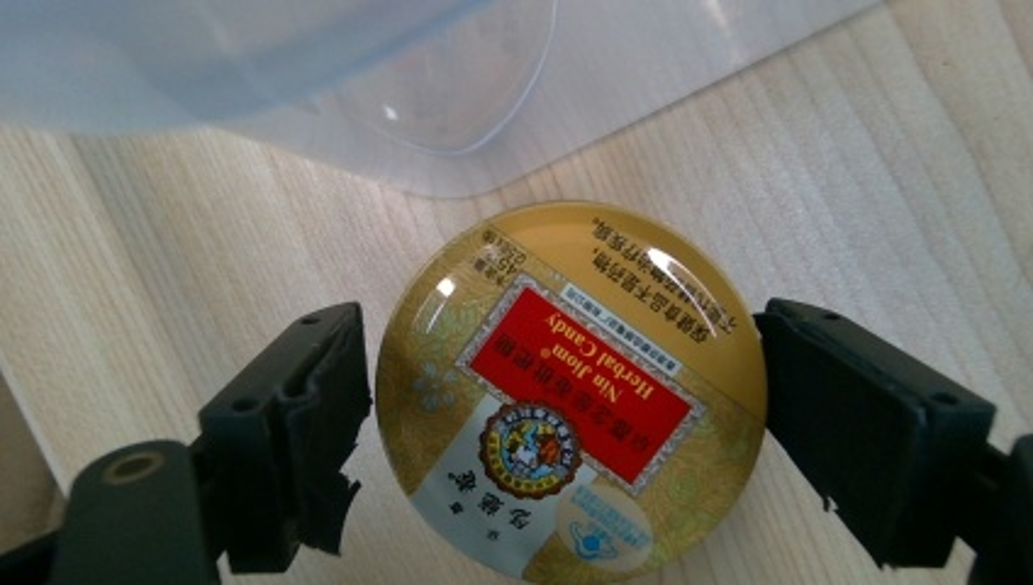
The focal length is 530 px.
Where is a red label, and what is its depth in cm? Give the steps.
Pixel: (544, 359)
Opposite edges: (498, 326), (659, 444)
Size in the image = √((659 − 498)² + (444 − 326)²) = 200 px
Real size ≈ 3.5 cm
Depth = focal length × real size / size in the image = 530 × 3.5 / 200 = 9.3 cm
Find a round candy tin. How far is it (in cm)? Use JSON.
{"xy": [571, 388], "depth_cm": 9.2}
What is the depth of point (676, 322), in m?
0.090
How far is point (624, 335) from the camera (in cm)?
9.1
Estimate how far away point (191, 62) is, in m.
0.118
